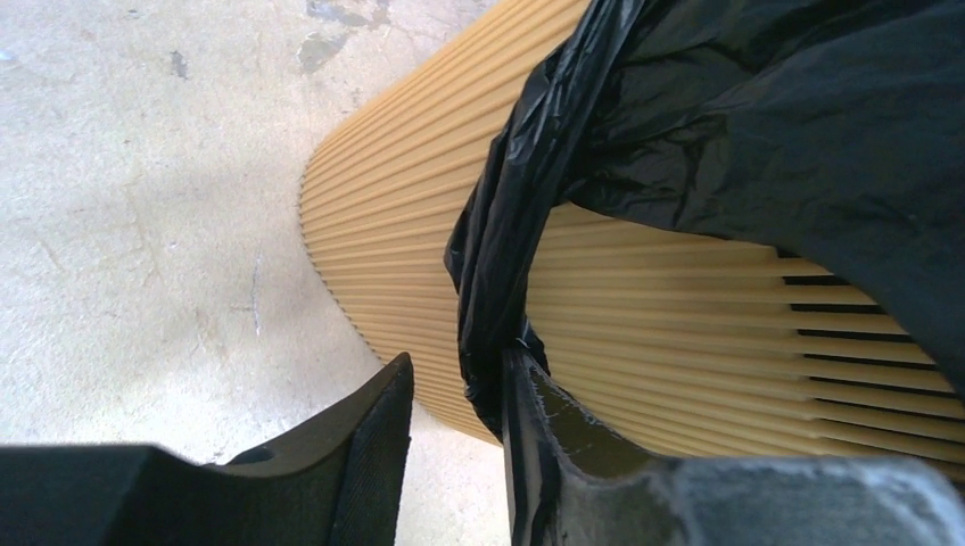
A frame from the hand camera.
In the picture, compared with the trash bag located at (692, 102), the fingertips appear lower.
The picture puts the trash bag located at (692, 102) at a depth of 88 mm.
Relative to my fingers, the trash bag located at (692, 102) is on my right.
